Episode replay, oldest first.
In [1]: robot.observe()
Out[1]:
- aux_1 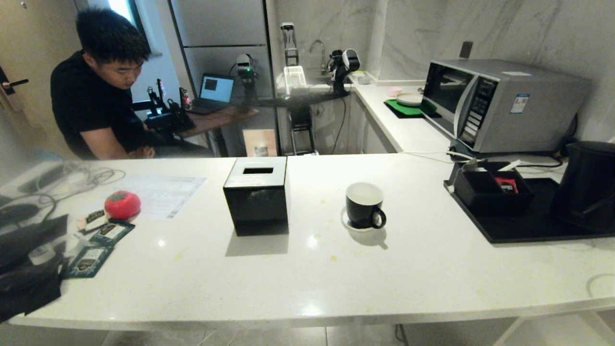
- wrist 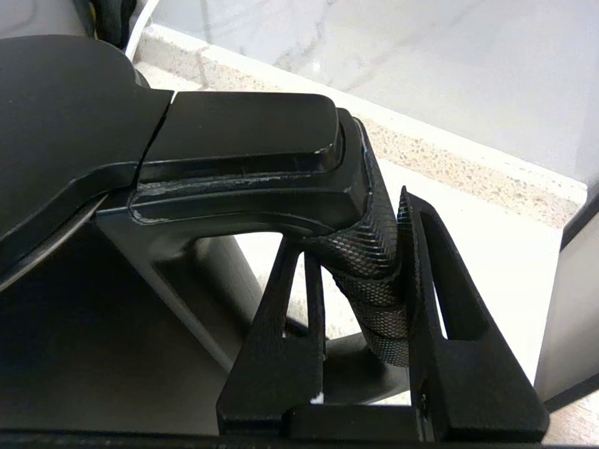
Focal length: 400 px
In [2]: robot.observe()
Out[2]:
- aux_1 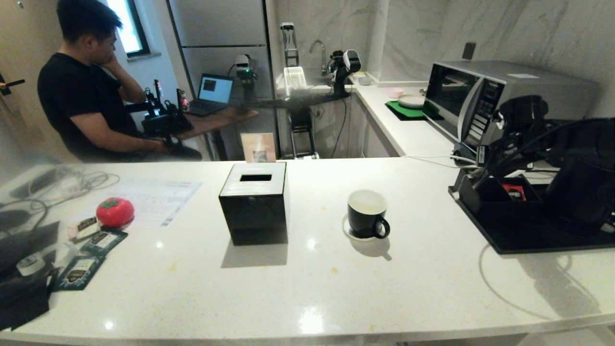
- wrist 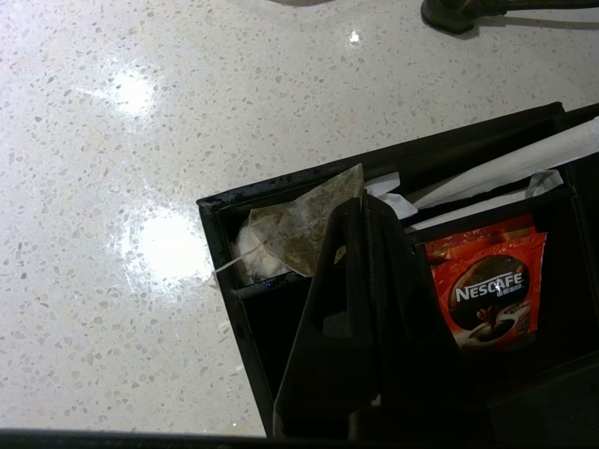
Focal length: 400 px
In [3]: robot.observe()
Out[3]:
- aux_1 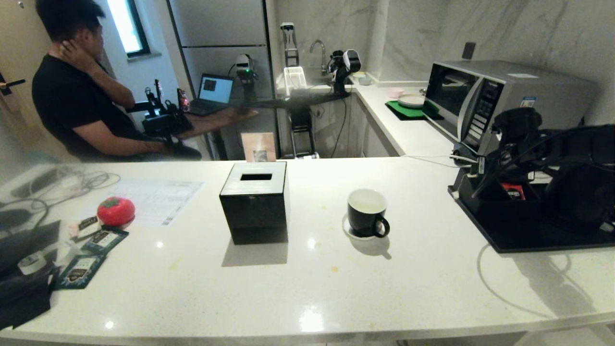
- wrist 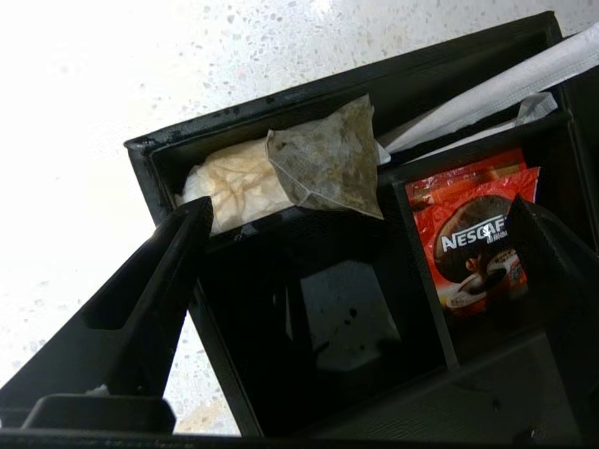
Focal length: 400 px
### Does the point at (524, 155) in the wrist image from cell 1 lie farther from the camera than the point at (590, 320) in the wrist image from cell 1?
no

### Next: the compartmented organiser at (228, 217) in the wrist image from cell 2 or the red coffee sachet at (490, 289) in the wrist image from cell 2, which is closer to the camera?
the compartmented organiser

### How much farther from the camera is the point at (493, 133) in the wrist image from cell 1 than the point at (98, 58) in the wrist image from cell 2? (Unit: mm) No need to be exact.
88 millimeters

